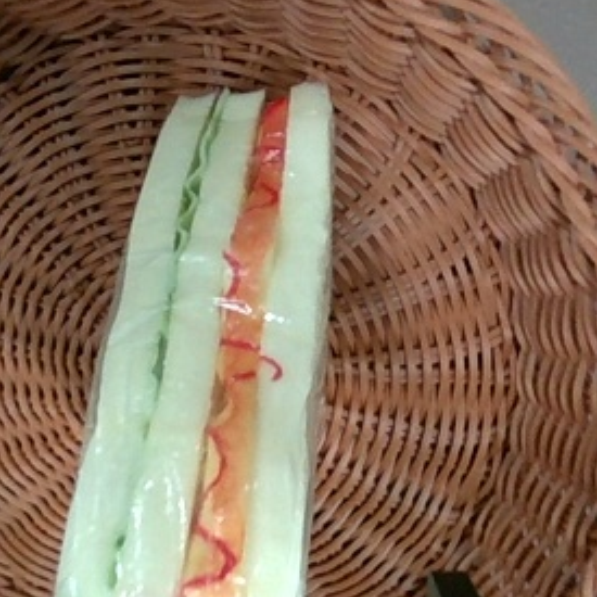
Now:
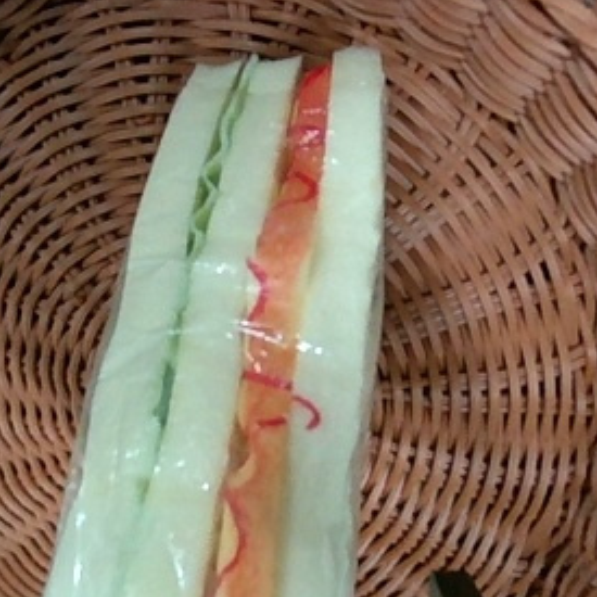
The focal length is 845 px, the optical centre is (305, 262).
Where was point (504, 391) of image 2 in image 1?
[436, 365]
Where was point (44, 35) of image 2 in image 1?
[48, 71]
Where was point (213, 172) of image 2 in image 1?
[195, 184]
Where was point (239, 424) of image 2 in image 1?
[219, 378]
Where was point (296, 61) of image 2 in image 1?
[260, 94]
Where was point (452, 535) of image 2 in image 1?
[395, 489]
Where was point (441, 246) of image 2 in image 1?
[381, 244]
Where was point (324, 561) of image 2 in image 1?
[286, 476]
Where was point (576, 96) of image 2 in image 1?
[483, 122]
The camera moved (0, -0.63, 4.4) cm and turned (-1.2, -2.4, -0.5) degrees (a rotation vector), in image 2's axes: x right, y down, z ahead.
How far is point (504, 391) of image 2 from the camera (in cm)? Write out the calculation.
In image 1: (436, 365)
Lens distortion: small
Without the rotation = (436, 365) rotated by (1.2, 2.4, 0.5) degrees = (471, 349)
Shift in y = 349 − 391 = -42 px
Pixels from centre = 349 − 262 = 87 px
Depth = (focal length × move down − pixels from centre × move ahead) ÷ shift = (845 × (-0.63) − 87 × 4.4) ÷ (-42) = (-532.35 − 382.8) ÷ (-42) = -915.15 ÷ (-42) = 21.8 cm
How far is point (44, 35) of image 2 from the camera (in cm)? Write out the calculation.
In image 1: (48, 71)
Lens distortion: small
Without the rotation = (48, 71) rotated by (1.2, 2.4, 0.5) degrees = (87, 53)
Shift in x = 87 − 44 = 43 px
Pixels from centre = 87 − 305 = -218 px
Depth = (focal length × move right − pixels from centre × move ahead) ÷ shift = (845 × 0 − (-218) × 4.4) ÷ 43 = (0 − (-959.2)) ÷ 43 = 959.2 ÷ 43 = 22.3 cm
